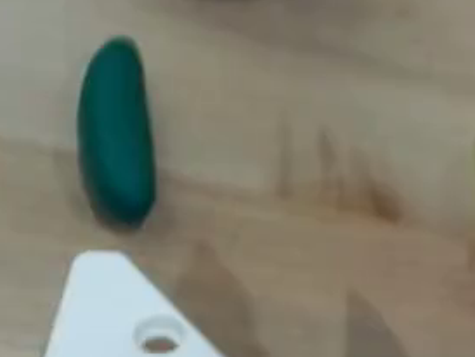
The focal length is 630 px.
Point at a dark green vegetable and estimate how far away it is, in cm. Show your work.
Pixel: (113, 110)
Endpoints: (79, 137), (150, 130)
Size in the image = sqrt((150 - 79)^2 + (137 - 130)^2) = 71 px
True size: about 3.1 cm
Depth = focal length * true size / size in the image = 630 * 3.1 / 71 = 27.5 cm
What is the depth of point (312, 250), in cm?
31.8
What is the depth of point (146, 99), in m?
0.32
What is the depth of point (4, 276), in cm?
26.8
